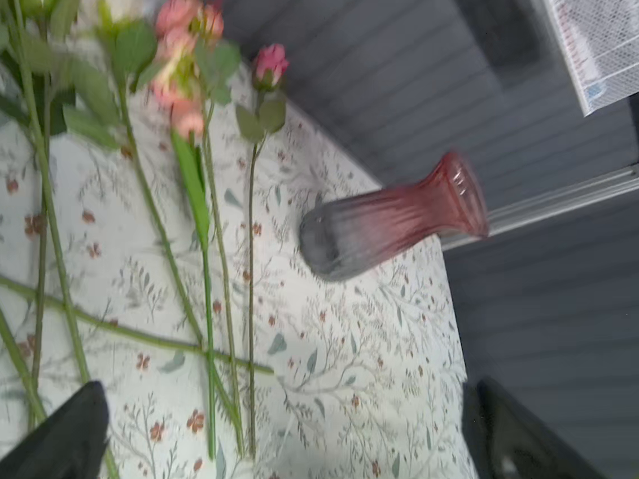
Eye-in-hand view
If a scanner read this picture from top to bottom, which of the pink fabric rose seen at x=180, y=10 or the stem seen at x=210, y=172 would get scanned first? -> the pink fabric rose
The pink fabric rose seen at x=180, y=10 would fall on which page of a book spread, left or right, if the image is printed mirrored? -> right
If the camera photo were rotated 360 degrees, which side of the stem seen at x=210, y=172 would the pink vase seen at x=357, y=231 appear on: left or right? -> right
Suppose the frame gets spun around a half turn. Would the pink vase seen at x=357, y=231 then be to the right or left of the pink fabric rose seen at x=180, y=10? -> left
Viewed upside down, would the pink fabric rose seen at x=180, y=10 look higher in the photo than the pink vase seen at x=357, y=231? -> no
